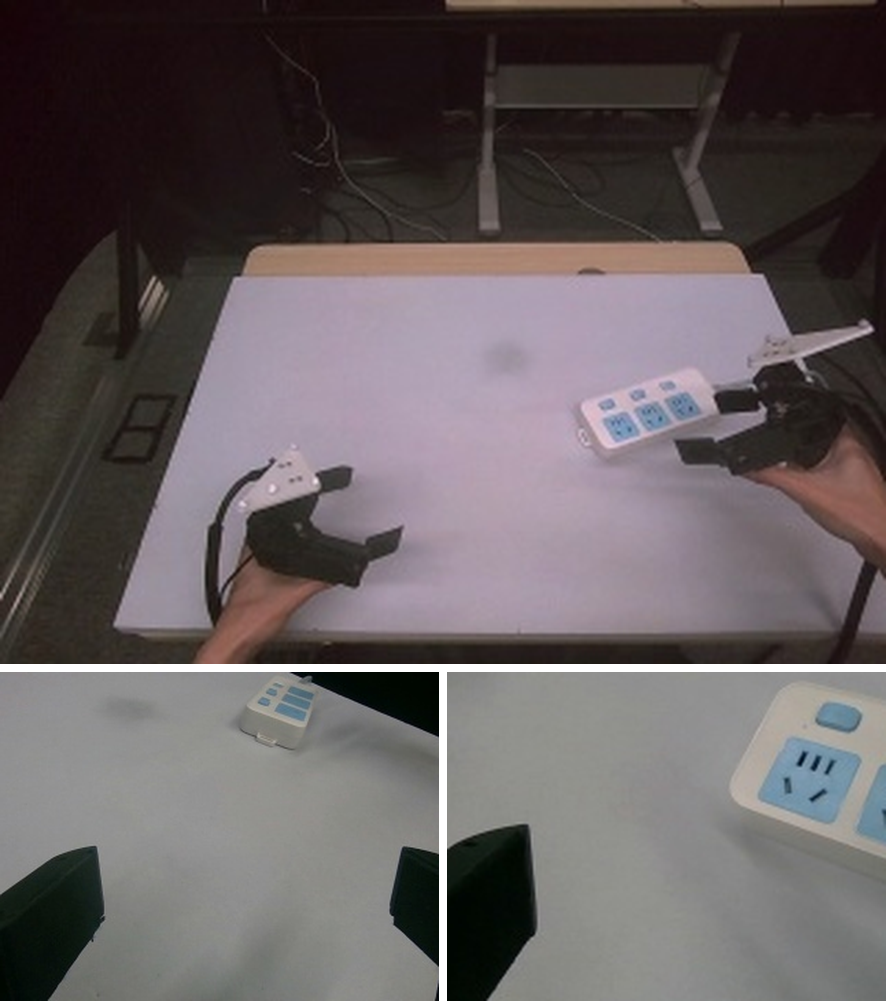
Prompt: What distance separates the surface at (845, 858) from the surface at (787, 871)? No need to be exact.
Response: roughly 27mm

Prompt: What distance separates the surface at (833, 909) from the surface at (796, 904)? No need to be exact.
Response: roughly 16mm

Prompt: What distance separates the surface at (878, 834) from the surface at (567, 999)? No need to be exact.
Response: roughly 152mm

Prompt: I need to know: is the surface at (787, 871) nearer the camera than the surface at (457, 942) is? Reply YES or NO.
Response: NO

Prompt: Is the surface at (796, 904) set back farther from the camera than the surface at (878, 834)? Reply YES or NO.
Response: YES

Prompt: Is the surface at (567, 999) more in the foreground than the surface at (845, 858)? Reply YES or NO.
Response: NO

Prompt: For this image, is the surface at (833, 909) less than 310mm away from the camera? Reply YES or NO.
Response: YES

